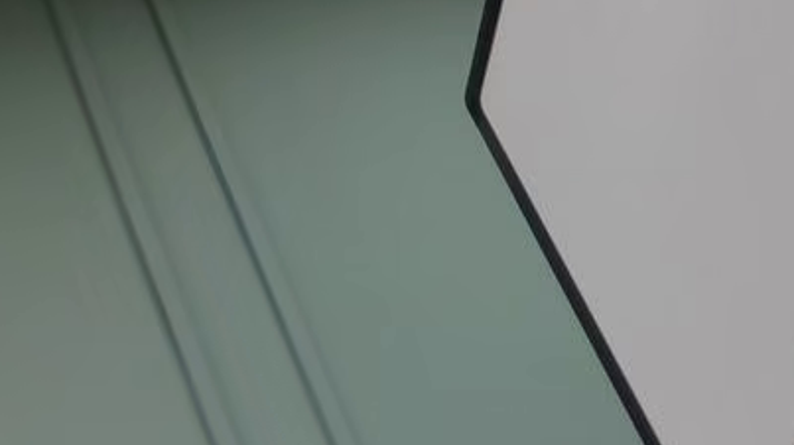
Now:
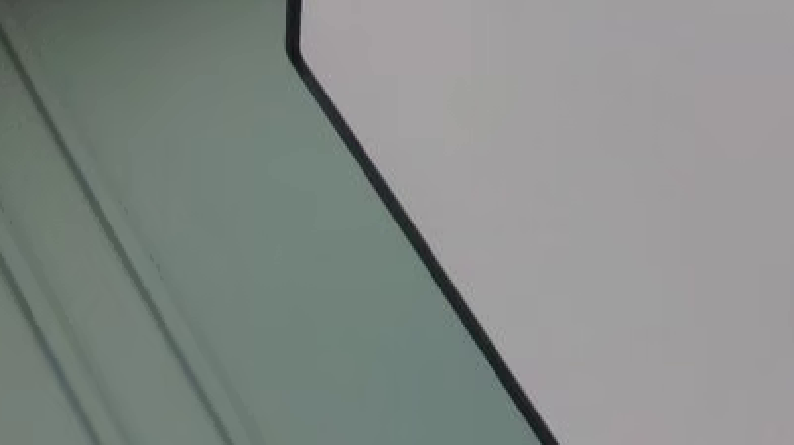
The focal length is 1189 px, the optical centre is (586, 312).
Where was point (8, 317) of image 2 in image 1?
[144, 315]
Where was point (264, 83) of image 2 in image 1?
[406, 111]
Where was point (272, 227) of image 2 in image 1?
[400, 251]
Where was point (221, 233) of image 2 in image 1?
[351, 252]
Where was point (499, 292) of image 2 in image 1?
[655, 356]
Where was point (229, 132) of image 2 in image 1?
[368, 155]
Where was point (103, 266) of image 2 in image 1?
[237, 274]
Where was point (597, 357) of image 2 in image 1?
[755, 435]
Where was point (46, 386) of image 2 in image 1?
[172, 385]
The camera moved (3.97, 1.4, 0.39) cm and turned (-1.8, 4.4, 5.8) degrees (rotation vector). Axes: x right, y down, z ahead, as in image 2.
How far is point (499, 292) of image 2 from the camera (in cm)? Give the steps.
In image 1: (655, 356)
Lens distortion: small
Corrected for the turn = (655, 356) rotated by (1.8, -4.4, -5.8) degrees = (566, 316)
Parallax in x = 566 - 499 = 67 px
Pixels from centre = 566 - 586 = -20 px
Depth = (focal length × move right - pixels from centre × move ahead) / parallax = (1189 × 3.97 - (-20) × 0.39) / 67 = (4720.33 - (-7.8)) / 67 = 4728.13 / 67 = 70.6 cm
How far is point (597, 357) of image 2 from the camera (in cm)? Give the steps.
In image 1: (755, 435)
Lens distortion: small
Corrected for the turn = (755, 435) rotated by (1.8, -4.4, -5.8) degrees = (672, 384)
Parallax in x = 672 - 597 = 75 px
Pixels from centre = 672 - 586 = 86 px
Depth = (focal length × move right - pixels from centre × move ahead) / parallax = (1189 × 3.97 - 86 × 0.39) / 75 = (4720.33 - 33.54) / 75 = 4686.79 / 75 = 62.5 cm
